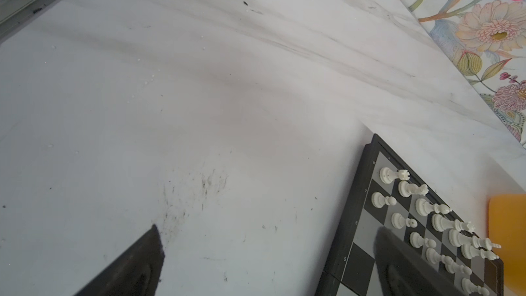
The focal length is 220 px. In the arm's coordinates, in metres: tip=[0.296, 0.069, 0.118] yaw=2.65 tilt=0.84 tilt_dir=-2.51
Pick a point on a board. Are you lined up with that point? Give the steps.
Board: pixel (349, 293)
Where the gripper would land if lowered vertically: (210, 212)
Gap right in the picture ≈ 0.132 m
Gap up in the picture ≈ -0.073 m
Picture right, in the arm's axes = (cos(yaw), sin(yaw)) = (cos(2.65), sin(2.65)) = (-0.882, 0.472)
Picture up, in the arm's axes = (-sin(yaw), cos(yaw)) = (-0.472, -0.882)
Move = gap right · picture right + gap up · picture up = 0.132 · (-0.882, 0.472) + (-0.073) · (-0.472, -0.882) = (-0.082, 0.127) m
Target = tip + move = (0.296, 0.069) + (-0.082, 0.127) = (0.214, 0.196) m
Distance to move = √((-0.082)² + 0.127²) = 0.151 m
Lined up (within 0.02 m)? 0.151 ≥ 0.02, so no
